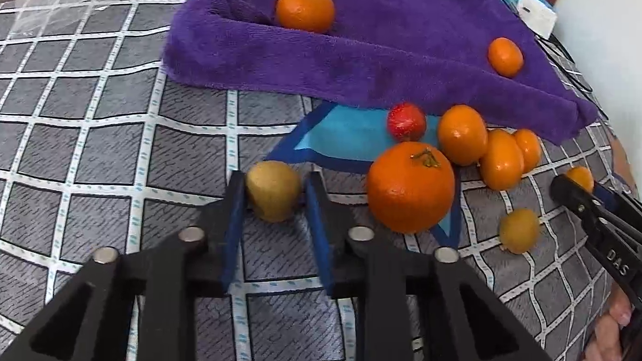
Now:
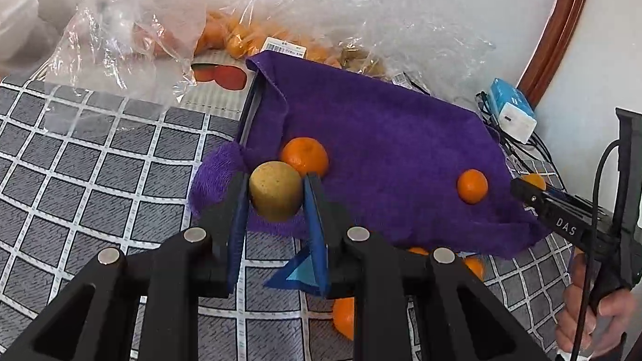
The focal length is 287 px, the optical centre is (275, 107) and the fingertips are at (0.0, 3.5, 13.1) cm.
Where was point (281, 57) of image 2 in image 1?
out of view
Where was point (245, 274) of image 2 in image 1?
[238, 146]
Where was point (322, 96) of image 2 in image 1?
out of view
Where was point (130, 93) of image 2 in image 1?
out of view
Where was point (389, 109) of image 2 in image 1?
out of view
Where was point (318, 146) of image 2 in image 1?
out of view
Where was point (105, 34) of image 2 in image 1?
out of view
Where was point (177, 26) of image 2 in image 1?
out of view
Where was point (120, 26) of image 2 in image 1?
out of view
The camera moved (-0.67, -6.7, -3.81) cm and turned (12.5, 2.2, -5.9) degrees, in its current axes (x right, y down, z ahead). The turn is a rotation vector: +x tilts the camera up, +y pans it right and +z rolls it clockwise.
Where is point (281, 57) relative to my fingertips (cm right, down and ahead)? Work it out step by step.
Match in image 1: out of view, so can't triangulate
Depth ≈ 33.7 cm
Right of the camera = (x - centre x) · depth / focal length = (281 - 275) · 33.7 / 287 = 0.7 cm
Down from the camera = (y - centre y) · depth / focal length = (57 - 107) · 33.7 / 287 = -5.9 cm
Offset = (right, down, depth) - fingertips = (0.7, -5.9, 33.7) - (0.0, 3.5, 13.1) = (0.7, -9.4, 20.6) cm
Would the fingertips close on that exact spot? no
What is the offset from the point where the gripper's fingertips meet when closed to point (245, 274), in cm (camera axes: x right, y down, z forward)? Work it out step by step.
Match in image 1: (238, 146)
Lens distortion: too large to triangulate
Depth ≈ 16.9 cm
Right of the camera ≈ -2.0 cm
Down from the camera ≈ 11.3 cm
Offset = (right, down, depth) - fingertips = (-2.0, 11.3, 16.9) - (0.0, 3.5, 13.1) = (-2.0, 7.8, 3.8) cm
Would the fingertips close on that exact spot? no
